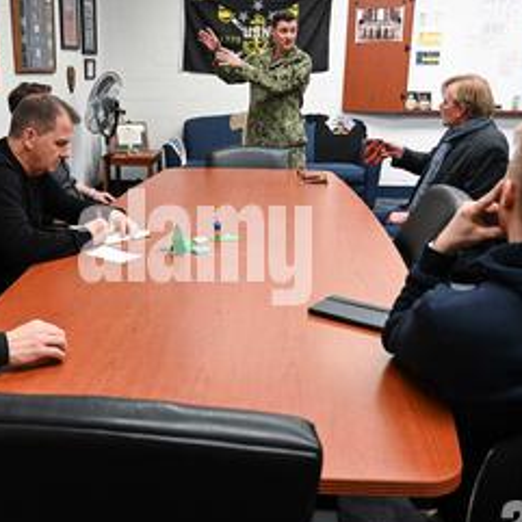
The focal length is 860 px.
Depth estimate for the conference table, please. Use metres. Tell me briefly.
About 2.59 m.
